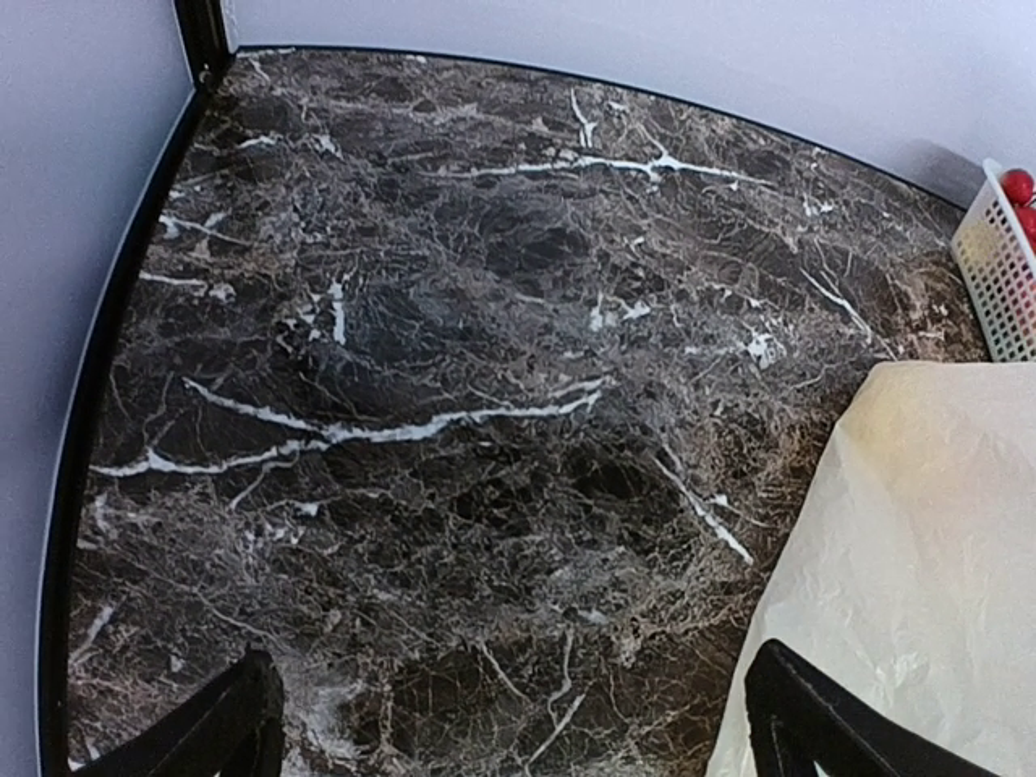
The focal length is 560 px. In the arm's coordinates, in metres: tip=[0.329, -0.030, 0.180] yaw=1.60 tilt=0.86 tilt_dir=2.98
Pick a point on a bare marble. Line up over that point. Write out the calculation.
Bare marble: pixel (497, 348)
Going straight down, the gripper lands at: (440, 649)
Error right in the image ≈ 0.028 m
Error up in the image ≈ 0.157 m
Image right, in the arm's axes = (cos(yaw), sin(yaw)) = (cos(1.60), sin(1.60)) = (-0.029, 1.000)
Image up, in the arm's axes = (-sin(yaw), cos(yaw)) = (-1.000, -0.029)
Move = error right × image right + error up × image up = 0.028 × (-0.029, 1.000) + 0.157 × (-1.000, -0.029) = (-0.158, 0.023) m
Goal = tip + move = (0.329, -0.030) + (-0.158, 0.023) = (0.171, -0.007) m
Length of the move = √((-0.158)² + 0.023²) = 0.160 m
Already lined up (within 0.02 m)? 0.160 ≥ 0.02, so no
